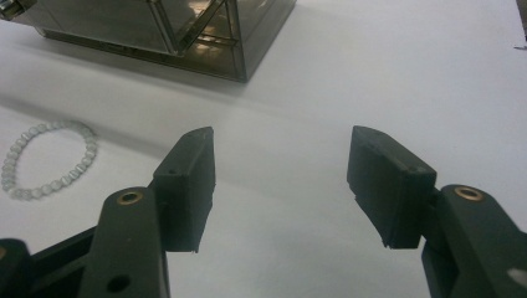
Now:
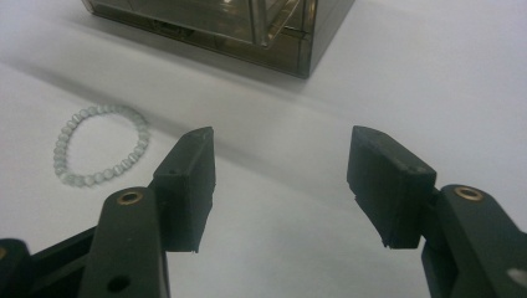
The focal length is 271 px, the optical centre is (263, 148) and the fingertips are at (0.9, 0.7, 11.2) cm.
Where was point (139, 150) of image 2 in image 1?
[87, 160]
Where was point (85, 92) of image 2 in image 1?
[35, 111]
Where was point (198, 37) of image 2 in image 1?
[143, 52]
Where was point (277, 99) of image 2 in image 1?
[219, 104]
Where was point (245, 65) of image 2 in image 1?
[190, 74]
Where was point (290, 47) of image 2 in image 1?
[225, 55]
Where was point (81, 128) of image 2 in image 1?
[31, 145]
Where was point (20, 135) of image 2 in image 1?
out of view
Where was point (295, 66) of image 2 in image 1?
[233, 72]
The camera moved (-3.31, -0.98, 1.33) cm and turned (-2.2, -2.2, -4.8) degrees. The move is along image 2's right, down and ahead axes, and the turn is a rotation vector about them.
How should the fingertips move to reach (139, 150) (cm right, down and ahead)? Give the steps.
Same point in image 1: (87, 160)
Lens distortion: small
With the camera's turn undone = (87, 160) rotated by (2.2, 2.2, 4.8) degrees = (101, 135)
Disparity in x = 101 - 139 = -38 px
Pixels from centre = 101 - 263 = -162 px
Depth = (focal length * move right - pixels from centre * move ahead) / disparity = (271 * (-3.31) - (-162) * 1.33) / (-38) = (-897.01 - (-215.46)) / (-38) = -681.55 / (-38) = 17.9 cm
Right of the camera = (x - centre x) * depth / focal length = (139 - 263) * 17.9 / 271 = -8.2 cm
Down from the camera = (y - centre y) * depth / focal length = (150 - 148) * 17.9 / 271 = 0.1 cm
Offset = (right, down, depth) - fingertips = (-8.2, 0.1, 17.9) - (0.9, 0.7, 11.2) = (-9.1, -0.6, 6.7) cm
Between the fingers? no
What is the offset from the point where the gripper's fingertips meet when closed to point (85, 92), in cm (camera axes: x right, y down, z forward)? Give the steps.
Same point in image 1: (35, 111)
Lens distortion: small
With the camera's turn undone = (35, 111) rotated by (2.2, 2.2, 4.8) degrees = (55, 84)
Disparity in x = 55 - 85 = -30 px
Pixels from centre = 55 - 263 = -208 px
Depth = (focal length * move right - pixels from centre * move ahead) / disparity = (271 * (-3.31) - (-208) * 1.33) / (-30) = (-897.01 - (-276.64)) / (-30) = -620.37 / (-30) = 20.7 cm
Right of the camera = (x - centre x) * depth / focal length = (85 - 263) * 20.7 / 271 = -13.6 cm
Down from the camera = (y - centre y) * depth / focal length = (92 - 148) * 20.7 / 271 = -4.3 cm
Offset = (right, down, depth) - fingertips = (-13.6, -4.3, 20.7) - (0.9, 0.7, 11.2) = (-14.5, -5.0, 9.5) cm
Between the fingers? no
